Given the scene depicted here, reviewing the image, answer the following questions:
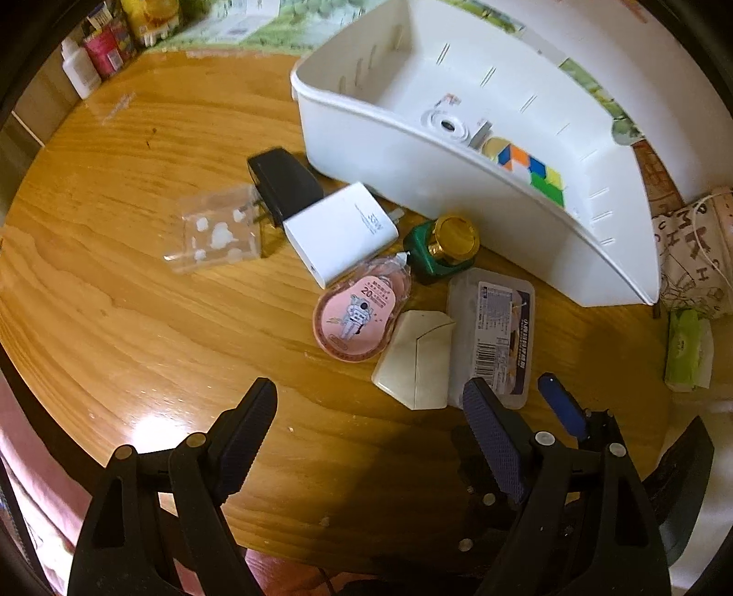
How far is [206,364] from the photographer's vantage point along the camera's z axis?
163mm

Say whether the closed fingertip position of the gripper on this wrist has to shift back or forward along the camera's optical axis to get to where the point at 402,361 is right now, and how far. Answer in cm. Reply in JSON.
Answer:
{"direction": "forward", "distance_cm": 3.4}

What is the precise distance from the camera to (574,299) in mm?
213

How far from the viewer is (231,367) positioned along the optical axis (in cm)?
16.6

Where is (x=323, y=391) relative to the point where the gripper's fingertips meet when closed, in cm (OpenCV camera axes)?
(-2.8, 2.0, 4.5)

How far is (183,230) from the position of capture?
0.558 feet

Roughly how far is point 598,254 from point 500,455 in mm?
147

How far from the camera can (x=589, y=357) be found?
0.223 metres

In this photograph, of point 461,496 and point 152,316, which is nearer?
point 152,316

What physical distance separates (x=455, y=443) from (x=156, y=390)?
20.3 centimetres

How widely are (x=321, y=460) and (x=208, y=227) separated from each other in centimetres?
18.1

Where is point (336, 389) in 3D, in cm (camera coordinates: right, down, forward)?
(-2.0, 5.3, 17.7)

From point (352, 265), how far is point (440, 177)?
0.241 ft

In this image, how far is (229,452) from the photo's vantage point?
69mm

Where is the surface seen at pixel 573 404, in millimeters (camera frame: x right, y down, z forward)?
(146, 69, 152)

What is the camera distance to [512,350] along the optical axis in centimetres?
16.7

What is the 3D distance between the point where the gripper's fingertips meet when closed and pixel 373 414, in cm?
6.1

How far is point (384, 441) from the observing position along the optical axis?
17.8 cm

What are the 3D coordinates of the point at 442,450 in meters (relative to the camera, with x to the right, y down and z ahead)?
(0.055, 0.106, 0.184)

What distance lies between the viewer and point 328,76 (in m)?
0.142

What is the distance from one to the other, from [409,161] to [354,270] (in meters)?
0.074

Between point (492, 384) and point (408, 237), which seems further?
point (408, 237)

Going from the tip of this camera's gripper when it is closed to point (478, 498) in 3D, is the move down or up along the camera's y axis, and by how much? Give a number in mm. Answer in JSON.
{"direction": "down", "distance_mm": 66}

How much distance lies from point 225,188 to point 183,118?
0.113 meters
